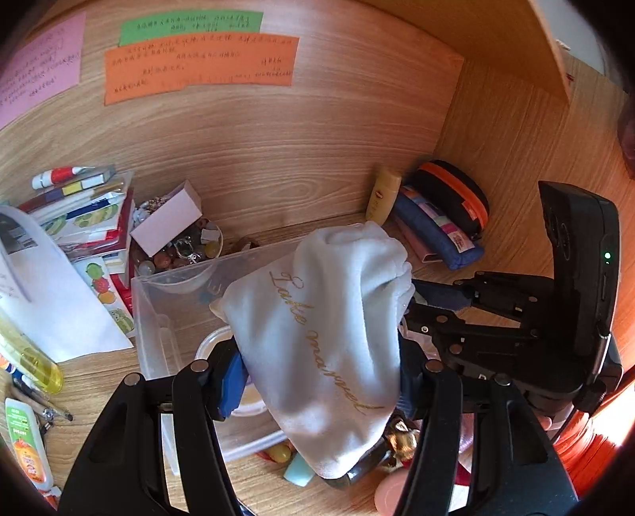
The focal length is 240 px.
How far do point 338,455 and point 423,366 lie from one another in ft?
0.174

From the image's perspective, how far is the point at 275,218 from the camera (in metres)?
0.360

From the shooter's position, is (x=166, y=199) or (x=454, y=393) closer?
(x=454, y=393)

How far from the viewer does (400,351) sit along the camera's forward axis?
8.7cm

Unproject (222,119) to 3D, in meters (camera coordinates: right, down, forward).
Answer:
(-0.105, -0.151, 0.223)

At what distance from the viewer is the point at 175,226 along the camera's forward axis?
0.204 metres

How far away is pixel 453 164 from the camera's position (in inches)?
15.45

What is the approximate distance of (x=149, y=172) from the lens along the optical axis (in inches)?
8.45

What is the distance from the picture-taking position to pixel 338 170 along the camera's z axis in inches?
14.12

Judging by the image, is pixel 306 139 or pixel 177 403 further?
pixel 306 139

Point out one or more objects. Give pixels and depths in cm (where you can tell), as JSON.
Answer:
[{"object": "white drawstring pouch", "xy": [326, 341], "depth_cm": 8.6}, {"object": "clear plastic bin", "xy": [159, 318]}]

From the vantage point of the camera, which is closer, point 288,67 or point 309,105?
point 288,67

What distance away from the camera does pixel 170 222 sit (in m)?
0.200

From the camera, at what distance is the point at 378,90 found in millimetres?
281

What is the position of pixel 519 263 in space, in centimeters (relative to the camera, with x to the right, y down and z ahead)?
(35.0, 1.2, 31.4)

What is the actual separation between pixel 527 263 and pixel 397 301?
38.3 cm

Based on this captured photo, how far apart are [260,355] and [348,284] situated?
4.4 centimetres

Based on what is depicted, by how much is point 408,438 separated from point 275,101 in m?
0.346
